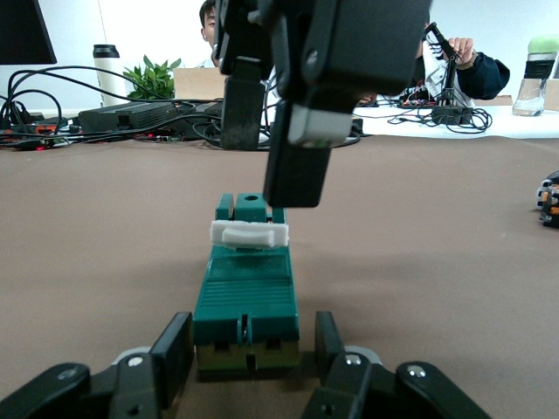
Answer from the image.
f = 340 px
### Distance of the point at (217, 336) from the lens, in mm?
137mm, roughly.

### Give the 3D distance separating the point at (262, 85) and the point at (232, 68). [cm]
They're about 2.0cm apart.

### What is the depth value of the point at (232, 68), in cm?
Estimated at 20.3cm.

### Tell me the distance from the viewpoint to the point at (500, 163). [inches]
That's 18.1in.

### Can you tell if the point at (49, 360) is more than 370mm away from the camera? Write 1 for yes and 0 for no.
0

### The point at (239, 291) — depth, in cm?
That's 15.0cm.

